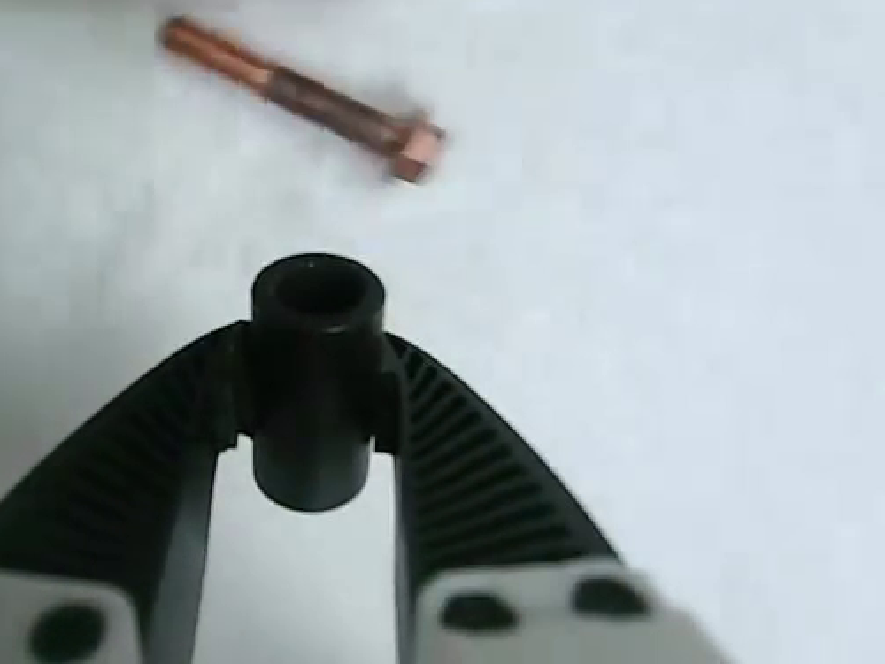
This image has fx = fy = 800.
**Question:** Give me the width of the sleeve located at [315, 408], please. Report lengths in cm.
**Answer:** A gripper closing on the sleeve located at [315, 408] needs an opening of about 2 centimeters.

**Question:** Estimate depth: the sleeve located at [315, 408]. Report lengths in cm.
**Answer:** The distance between the lens and the sleeve located at [315, 408] is 12 centimeters.

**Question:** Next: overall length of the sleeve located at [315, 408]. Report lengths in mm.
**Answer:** The actual length of the sleeve located at [315, 408] is close to 43 millimeters.

